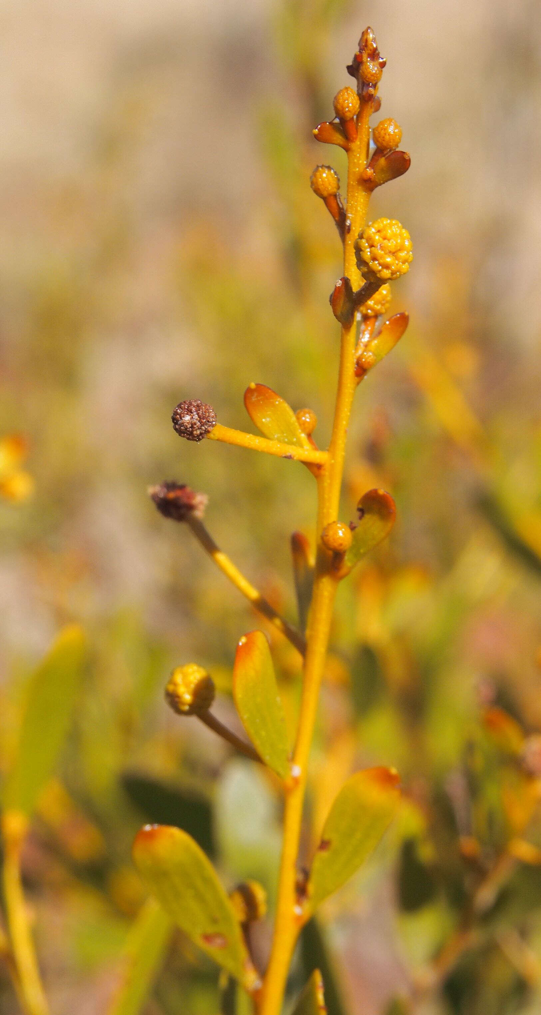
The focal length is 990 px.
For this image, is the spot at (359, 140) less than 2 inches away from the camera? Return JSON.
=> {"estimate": false}
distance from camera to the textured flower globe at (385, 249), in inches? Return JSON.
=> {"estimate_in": 2.8}
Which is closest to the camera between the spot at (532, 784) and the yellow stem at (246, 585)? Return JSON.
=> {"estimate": "yellow stem at (246, 585)"}
